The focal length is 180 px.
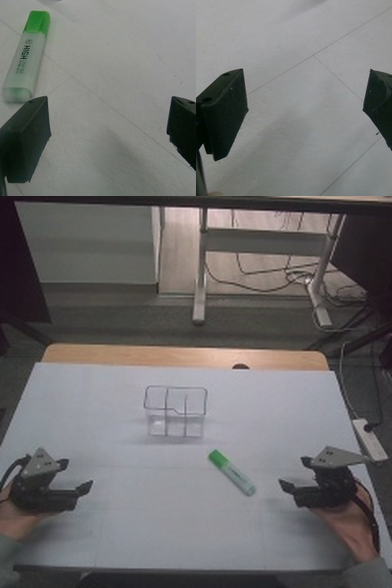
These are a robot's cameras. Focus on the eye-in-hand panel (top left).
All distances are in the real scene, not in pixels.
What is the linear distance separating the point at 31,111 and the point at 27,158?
0.066 ft

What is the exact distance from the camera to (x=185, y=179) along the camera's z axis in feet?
0.435

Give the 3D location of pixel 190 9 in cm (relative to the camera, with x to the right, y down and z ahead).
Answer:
(13.2, -12.7, 25.6)

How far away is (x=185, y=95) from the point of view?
17.4 centimetres

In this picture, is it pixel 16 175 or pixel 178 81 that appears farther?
pixel 178 81

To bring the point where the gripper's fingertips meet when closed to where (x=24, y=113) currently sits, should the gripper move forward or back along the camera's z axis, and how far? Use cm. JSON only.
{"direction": "back", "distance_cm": 3.5}

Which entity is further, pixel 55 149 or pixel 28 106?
pixel 55 149

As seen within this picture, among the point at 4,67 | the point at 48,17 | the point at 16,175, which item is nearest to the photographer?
the point at 16,175

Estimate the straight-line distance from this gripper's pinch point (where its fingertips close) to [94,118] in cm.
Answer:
4.3

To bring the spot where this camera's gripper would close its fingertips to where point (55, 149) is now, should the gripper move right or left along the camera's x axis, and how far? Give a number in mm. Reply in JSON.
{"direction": "left", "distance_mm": 38}

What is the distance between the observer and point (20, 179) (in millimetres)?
69

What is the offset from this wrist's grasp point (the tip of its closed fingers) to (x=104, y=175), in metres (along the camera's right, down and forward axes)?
(-0.001, 0.050, 0.016)

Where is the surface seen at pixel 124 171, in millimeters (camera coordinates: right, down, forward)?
(20, 54, 132)

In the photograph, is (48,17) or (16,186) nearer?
(16,186)

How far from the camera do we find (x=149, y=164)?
13.6 cm

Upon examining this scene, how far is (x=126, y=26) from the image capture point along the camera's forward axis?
0.734ft

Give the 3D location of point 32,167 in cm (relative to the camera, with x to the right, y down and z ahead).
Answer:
(-2.8, 2.9, 7.4)

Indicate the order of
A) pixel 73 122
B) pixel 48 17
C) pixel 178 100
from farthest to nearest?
pixel 48 17 > pixel 73 122 > pixel 178 100

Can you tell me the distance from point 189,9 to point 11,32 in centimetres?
24.3

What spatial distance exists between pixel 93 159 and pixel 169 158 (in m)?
0.059

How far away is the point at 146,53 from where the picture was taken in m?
0.200

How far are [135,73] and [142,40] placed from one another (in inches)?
2.13

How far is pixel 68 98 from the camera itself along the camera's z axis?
16.1 centimetres

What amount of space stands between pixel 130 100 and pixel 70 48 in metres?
0.088

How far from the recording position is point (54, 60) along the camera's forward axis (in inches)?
7.25

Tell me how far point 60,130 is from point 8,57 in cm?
10.1

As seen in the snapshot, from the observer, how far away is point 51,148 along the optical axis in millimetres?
136
